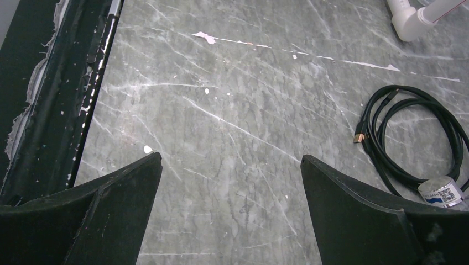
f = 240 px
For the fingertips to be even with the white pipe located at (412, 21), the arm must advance 11.0 inches.
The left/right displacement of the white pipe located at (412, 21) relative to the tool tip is 10.6 inches to the right.
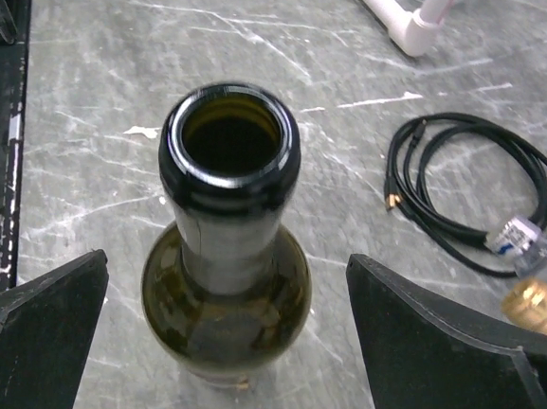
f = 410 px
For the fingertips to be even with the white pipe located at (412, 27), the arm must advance 14.3 inches.
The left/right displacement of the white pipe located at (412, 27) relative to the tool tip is 7.6 inches to the right.
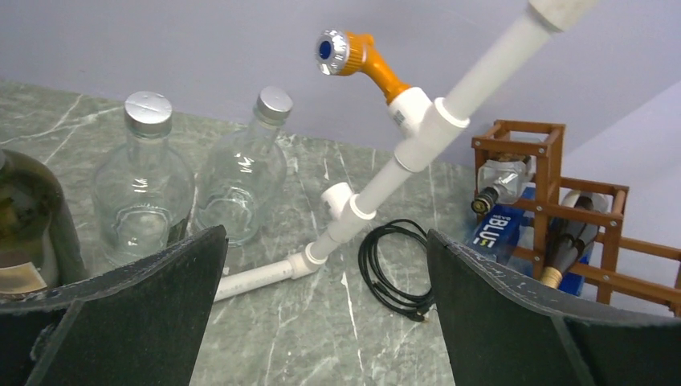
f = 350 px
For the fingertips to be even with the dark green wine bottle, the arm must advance 1.8 inches.
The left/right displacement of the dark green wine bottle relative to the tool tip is 9.0 inches to the left.
